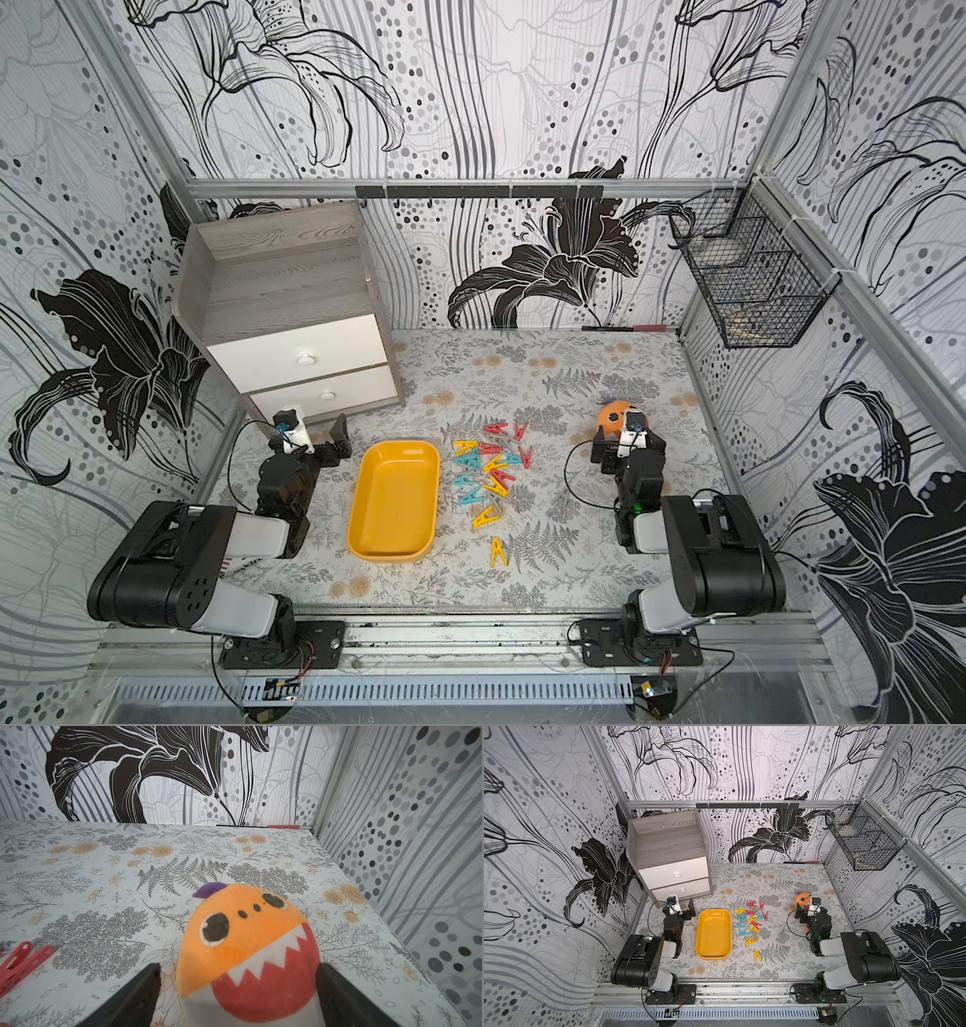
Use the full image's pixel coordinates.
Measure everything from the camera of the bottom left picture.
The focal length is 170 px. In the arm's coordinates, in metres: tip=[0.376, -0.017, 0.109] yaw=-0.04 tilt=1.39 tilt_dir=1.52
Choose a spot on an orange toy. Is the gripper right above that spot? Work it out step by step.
Orange toy: at (234, 934)
Where the gripper would land: (238, 977)
Error right in the image ≈ -0.004 m
Error up in the image ≈ 0.024 m
Image right, in the arm's axes = (cos(yaw), sin(yaw)) = (cos(-0.04), sin(-0.04)) = (0.999, -0.040)
Image up, in the arm's axes = (-sin(yaw), cos(yaw)) = (0.040, 0.999)
Move = error right · image right + error up · image up = -0.004 · (0.999, -0.040) + 0.024 · (0.040, 0.999) = (-0.003, 0.024) m
New position = tip + move = (0.376, -0.017) + (-0.003, 0.024) = (0.373, 0.007) m
Length of the move = √((-0.003)² + 0.024²) = 0.024 m
Lined up (within 0.02 m)? 0.024 ≥ 0.02, so no
